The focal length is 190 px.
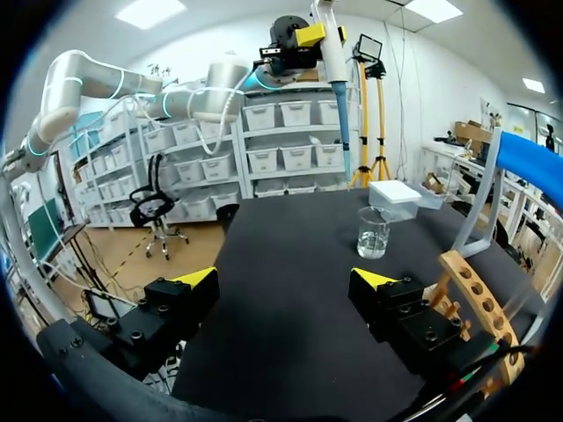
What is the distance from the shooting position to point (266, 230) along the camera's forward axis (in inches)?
17.44

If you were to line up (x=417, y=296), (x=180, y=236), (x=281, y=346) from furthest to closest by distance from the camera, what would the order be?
(x=180, y=236), (x=281, y=346), (x=417, y=296)

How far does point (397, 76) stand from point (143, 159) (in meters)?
3.335

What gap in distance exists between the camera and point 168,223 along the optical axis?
6.813 ft

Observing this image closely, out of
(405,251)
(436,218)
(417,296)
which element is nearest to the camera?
(417,296)

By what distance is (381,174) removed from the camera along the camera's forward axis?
178.9cm

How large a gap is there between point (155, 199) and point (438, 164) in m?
3.636

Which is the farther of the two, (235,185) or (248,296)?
(235,185)

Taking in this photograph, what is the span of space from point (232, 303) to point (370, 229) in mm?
254

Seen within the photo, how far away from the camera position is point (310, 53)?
215mm

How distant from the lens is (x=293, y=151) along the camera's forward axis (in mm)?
1624

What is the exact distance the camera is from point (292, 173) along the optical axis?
5.767ft

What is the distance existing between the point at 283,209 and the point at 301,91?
1776 mm

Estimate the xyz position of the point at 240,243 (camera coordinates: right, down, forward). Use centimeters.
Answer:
(-9.9, 8.6, 40.2)

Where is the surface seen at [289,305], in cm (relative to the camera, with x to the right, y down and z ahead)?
(0.7, 14.8, 24.6)

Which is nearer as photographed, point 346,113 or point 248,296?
point 346,113

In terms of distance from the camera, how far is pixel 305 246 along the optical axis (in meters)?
0.373

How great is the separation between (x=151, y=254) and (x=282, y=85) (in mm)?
1992

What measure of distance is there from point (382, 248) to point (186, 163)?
73.99 inches

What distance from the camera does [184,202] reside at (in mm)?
1852

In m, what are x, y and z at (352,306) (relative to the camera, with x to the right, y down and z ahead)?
(0.098, 0.146, 0.228)

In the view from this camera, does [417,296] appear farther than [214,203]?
No

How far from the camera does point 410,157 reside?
7.028 feet
